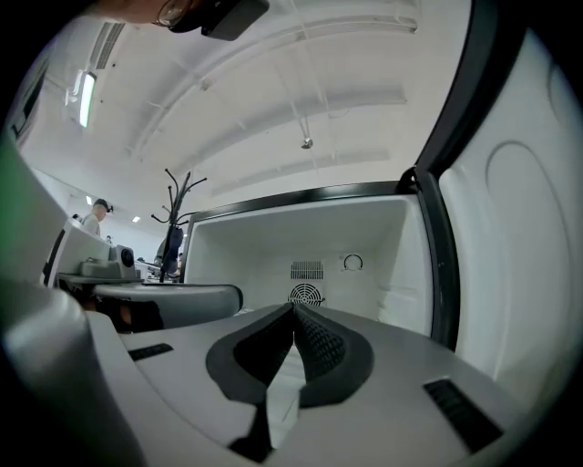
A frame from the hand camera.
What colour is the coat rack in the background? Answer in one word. Black
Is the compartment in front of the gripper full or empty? The compartment looks empty.
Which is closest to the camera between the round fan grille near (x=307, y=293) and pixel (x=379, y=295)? pixel (x=379, y=295)
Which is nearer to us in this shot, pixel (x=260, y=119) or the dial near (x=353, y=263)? dial near (x=353, y=263)
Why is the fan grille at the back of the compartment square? It's round, not square.
